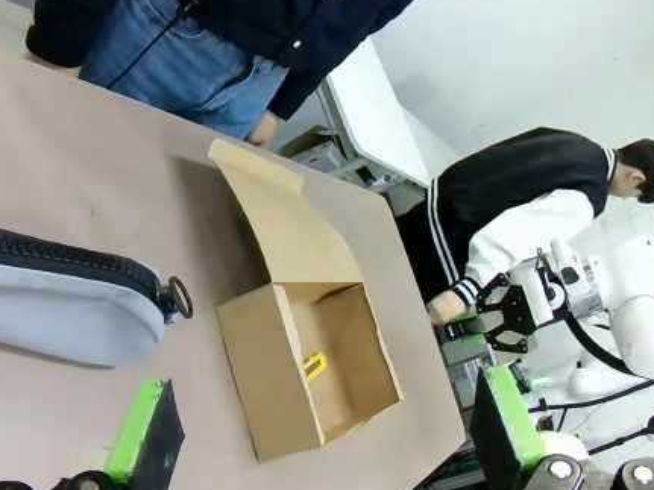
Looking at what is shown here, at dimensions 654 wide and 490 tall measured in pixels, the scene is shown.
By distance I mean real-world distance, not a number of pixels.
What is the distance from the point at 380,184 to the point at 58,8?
5.479 feet

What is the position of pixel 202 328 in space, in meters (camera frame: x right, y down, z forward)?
(-0.136, 0.093, 0.589)

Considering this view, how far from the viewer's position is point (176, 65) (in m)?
0.73

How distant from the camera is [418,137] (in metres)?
2.36

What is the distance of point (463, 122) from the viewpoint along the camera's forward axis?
323.5 cm

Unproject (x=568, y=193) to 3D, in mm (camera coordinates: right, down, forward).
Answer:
(660, -134, 1401)

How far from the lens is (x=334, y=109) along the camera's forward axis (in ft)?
4.35

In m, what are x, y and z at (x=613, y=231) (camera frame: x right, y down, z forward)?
(1.812, -0.067, 3.153)

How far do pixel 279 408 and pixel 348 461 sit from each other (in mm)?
216

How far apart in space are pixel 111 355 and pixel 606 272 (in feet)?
2.21

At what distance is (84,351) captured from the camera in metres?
0.41

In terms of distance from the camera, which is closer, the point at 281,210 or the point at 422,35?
the point at 281,210

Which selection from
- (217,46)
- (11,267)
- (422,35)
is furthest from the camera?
(422,35)

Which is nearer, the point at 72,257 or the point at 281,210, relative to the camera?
the point at 72,257

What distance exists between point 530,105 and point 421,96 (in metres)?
0.97

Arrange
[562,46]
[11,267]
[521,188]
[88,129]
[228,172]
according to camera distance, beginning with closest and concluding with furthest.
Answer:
[11,267], [88,129], [228,172], [521,188], [562,46]

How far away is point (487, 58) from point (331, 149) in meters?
0.99

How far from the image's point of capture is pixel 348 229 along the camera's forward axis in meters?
1.03

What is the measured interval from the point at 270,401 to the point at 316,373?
169mm

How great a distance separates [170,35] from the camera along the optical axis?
69.1 centimetres

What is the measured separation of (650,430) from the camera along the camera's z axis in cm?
193.4

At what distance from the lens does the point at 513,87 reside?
3026 millimetres

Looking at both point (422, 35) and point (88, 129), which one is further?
point (422, 35)
